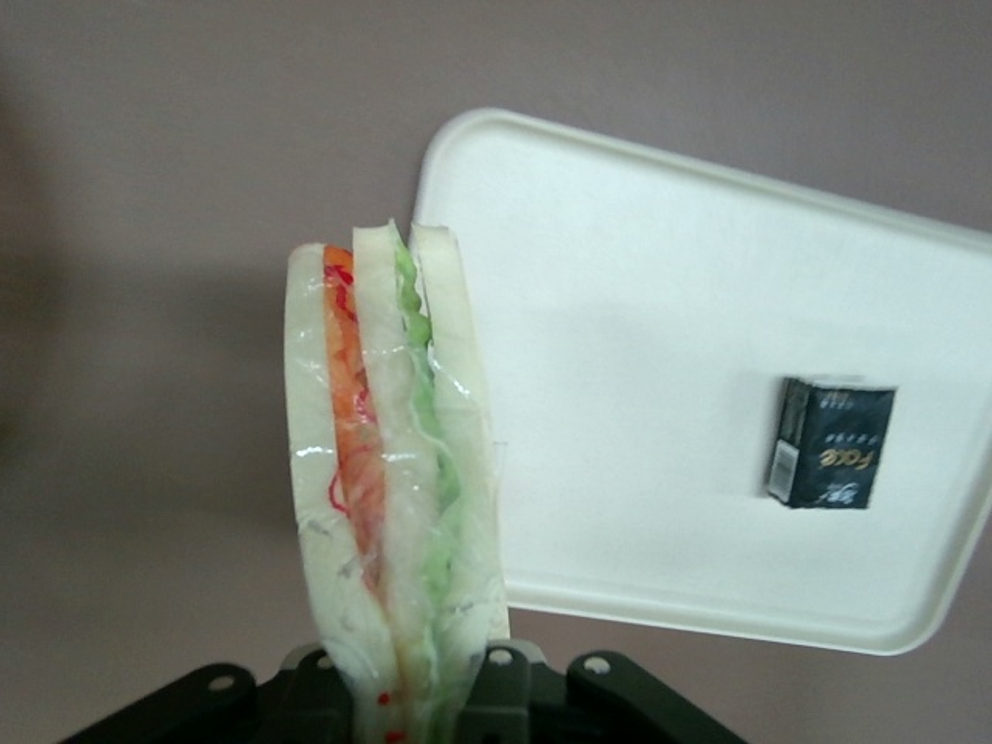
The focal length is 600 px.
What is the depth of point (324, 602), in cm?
11.2
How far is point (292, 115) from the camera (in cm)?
29.1
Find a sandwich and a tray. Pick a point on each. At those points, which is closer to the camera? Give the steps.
Sandwich: pixel (388, 481), depth ≈ 12.2 cm
Tray: pixel (651, 388), depth ≈ 33.6 cm
Depths: 12.2 < 33.6
Closer to the camera: sandwich
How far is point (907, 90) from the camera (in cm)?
31.5
